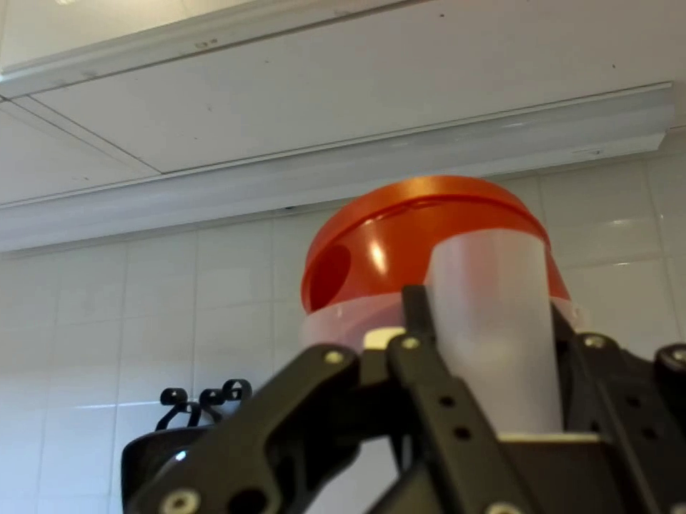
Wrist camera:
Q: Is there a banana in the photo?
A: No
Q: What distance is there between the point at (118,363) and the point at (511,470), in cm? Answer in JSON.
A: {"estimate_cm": 71.3}
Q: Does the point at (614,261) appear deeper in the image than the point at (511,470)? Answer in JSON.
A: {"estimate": true}
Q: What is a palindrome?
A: A palindrome is a word or phrase that reads the same forwards and backwards.
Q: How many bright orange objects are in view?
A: One
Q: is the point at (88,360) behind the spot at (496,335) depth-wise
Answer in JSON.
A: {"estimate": true}
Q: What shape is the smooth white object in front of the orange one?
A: Roughly a cylinder
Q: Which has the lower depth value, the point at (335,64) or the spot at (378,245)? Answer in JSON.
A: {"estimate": "spot at (378,245)"}
